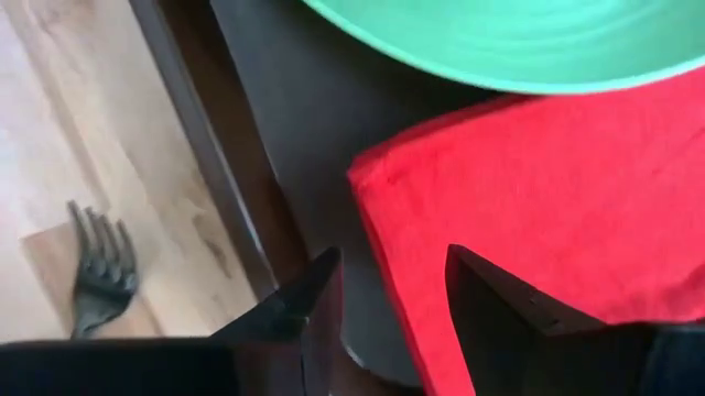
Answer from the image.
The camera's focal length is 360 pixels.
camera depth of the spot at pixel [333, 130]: 6.1in
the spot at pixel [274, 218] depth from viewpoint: 6.1in
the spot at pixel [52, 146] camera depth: 6.2in
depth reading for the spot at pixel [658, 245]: 5.9in
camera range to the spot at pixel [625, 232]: 5.8in
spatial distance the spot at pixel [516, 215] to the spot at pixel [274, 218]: 3.9in
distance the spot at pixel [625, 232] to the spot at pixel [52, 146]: 9.9in
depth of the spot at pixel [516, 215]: 5.5in
